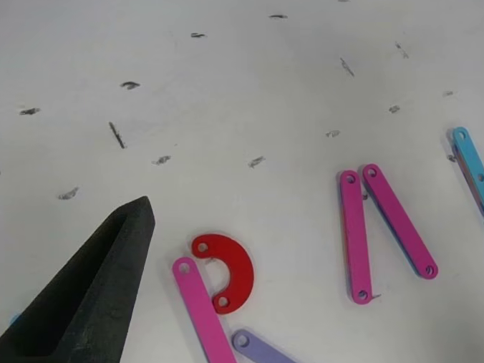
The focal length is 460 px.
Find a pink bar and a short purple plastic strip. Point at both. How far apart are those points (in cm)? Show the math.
Pink bar: at (349, 181), depth ≈ 45.9 cm
Short purple plastic strip: at (250, 346), depth ≈ 39.2 cm
Difference in the image plane ≈ 17.3 cm
Depth difference = 45.9 − 39.2 = 6.7 cm
Distance = √(difference in the image plane² + depth difference²) = √(17.3² + 6.7²) = 18.6 cm
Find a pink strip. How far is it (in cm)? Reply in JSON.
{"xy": [215, 344], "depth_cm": 37.9}
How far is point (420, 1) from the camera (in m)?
0.550
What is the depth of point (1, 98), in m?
0.381
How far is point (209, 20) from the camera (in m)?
0.458
